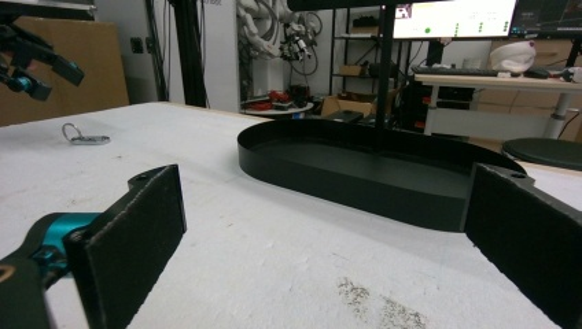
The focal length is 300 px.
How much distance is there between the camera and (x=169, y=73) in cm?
192.9

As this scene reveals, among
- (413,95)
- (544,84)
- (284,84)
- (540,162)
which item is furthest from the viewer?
(284,84)

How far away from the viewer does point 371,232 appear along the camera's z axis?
0.743 ft

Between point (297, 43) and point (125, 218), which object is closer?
point (125, 218)

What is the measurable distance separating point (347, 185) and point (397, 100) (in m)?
2.555

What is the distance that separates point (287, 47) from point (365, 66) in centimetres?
80.5

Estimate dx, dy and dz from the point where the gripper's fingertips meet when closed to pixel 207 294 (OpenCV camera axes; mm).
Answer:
(-56, 68, 59)

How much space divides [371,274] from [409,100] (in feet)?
8.491

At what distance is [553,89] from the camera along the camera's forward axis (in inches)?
42.59

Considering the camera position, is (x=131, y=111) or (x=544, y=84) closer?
(x=131, y=111)

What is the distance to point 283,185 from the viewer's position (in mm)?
293

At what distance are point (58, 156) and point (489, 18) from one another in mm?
1723

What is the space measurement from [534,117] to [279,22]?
2224 millimetres

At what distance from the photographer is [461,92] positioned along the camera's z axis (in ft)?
6.692

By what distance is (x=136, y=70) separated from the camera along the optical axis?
2273 millimetres

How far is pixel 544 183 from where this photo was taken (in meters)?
0.306

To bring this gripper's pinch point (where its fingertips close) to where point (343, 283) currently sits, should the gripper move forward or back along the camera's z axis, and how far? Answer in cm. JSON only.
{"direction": "forward", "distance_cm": 6.7}

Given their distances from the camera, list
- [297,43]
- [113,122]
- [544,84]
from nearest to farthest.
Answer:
1. [113,122]
2. [544,84]
3. [297,43]

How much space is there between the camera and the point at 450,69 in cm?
139.4

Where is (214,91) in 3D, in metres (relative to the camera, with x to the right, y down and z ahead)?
(-0.662, -0.636, 2.601)

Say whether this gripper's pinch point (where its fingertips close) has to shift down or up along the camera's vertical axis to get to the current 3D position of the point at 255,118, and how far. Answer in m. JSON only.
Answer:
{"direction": "up", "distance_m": 0.091}

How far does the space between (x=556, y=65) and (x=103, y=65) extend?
260.3 centimetres

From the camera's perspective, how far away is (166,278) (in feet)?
0.597

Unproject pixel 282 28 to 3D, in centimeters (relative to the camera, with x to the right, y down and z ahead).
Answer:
(-8.6, -134.1, 293.3)

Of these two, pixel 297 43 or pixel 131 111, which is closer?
pixel 131 111

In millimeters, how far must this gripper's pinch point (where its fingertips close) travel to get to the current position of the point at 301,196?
167

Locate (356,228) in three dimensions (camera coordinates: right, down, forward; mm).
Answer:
(51, 50, 232)
